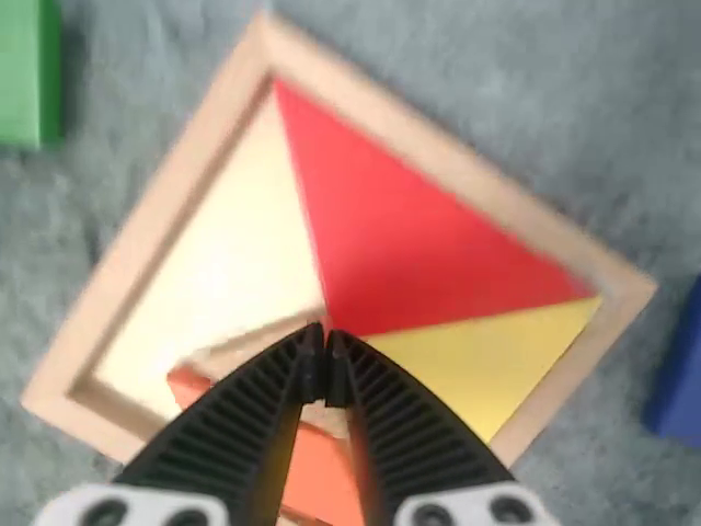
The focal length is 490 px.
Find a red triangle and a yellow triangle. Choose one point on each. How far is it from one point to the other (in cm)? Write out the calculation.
Red triangle: at (408, 258), depth ≈ 12.7 cm
Yellow triangle: at (480, 364), depth ≈ 13.3 cm
Offset in the image plane ≈ 3.5 cm
Depth offset = 13.3 − 12.7 = 0.6 cm
Distance = √(offset in the image plane² + depth offset²) = √(3.5² + 0.6²) = 3.6 cm
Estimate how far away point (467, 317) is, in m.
0.130
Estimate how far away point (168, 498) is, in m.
0.071
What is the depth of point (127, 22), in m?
0.125
